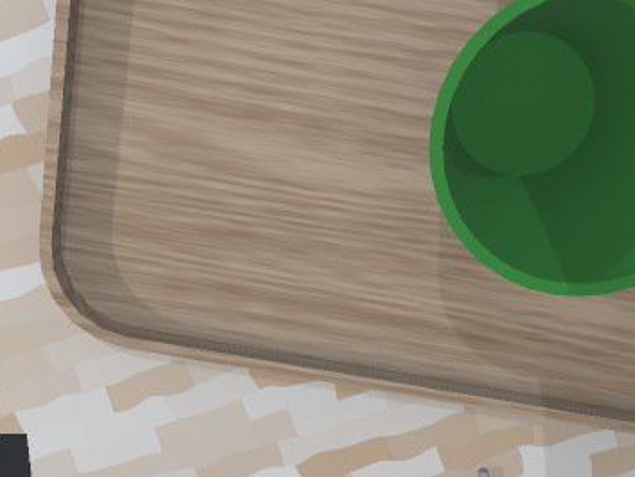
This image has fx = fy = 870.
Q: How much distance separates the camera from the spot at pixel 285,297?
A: 28.4cm
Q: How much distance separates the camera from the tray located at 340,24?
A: 26.1cm
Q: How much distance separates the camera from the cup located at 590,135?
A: 25.9cm
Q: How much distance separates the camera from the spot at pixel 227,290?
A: 28.4cm
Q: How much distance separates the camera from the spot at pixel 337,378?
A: 28.0cm
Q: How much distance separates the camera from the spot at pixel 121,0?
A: 26.2cm
